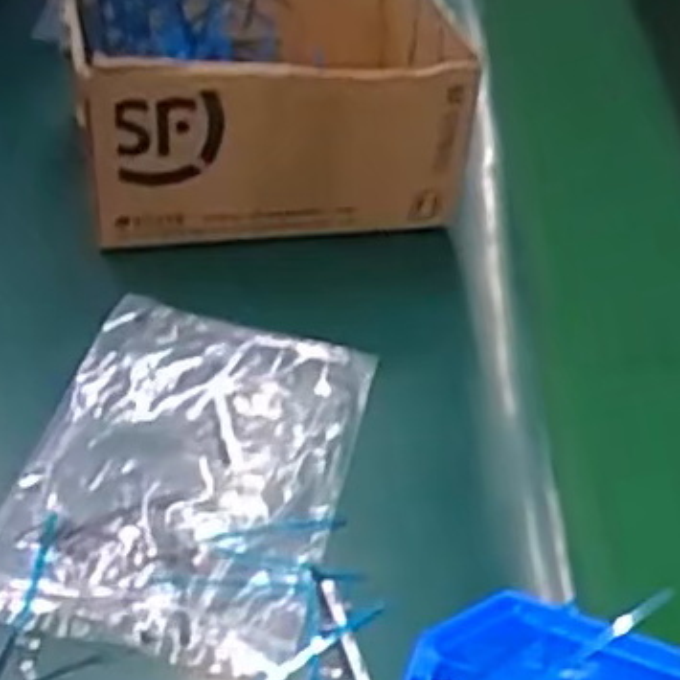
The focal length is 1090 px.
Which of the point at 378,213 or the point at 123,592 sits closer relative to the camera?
the point at 123,592

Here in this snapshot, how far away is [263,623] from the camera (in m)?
0.414

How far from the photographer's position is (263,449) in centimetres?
49.0

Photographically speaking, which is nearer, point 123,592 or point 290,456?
point 123,592

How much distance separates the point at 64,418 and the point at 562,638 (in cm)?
25.3

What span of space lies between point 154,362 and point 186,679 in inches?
6.61

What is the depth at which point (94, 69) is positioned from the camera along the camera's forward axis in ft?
1.749

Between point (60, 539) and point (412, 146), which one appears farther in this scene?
point (412, 146)

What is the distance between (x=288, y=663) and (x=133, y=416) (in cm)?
14.8

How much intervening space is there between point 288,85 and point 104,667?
0.973ft

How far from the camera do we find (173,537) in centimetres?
44.2

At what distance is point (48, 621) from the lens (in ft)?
1.333

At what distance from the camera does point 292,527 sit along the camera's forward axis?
0.449 metres

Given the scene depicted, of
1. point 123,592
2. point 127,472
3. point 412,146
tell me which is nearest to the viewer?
point 123,592

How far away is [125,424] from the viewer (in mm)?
492

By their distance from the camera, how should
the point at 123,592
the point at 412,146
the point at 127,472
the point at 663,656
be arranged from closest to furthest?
1. the point at 663,656
2. the point at 123,592
3. the point at 127,472
4. the point at 412,146

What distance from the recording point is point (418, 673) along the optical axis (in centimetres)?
36.6

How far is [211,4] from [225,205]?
14.7 cm

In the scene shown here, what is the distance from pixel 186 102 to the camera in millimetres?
543

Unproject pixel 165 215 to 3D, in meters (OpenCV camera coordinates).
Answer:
(-0.091, -0.064, 0.582)

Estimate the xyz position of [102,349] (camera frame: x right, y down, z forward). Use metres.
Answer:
(-0.112, 0.005, 0.523)

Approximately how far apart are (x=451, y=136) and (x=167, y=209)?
0.155m

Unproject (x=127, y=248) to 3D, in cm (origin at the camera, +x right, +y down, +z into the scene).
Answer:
(-11.3, -4.8, 59.2)
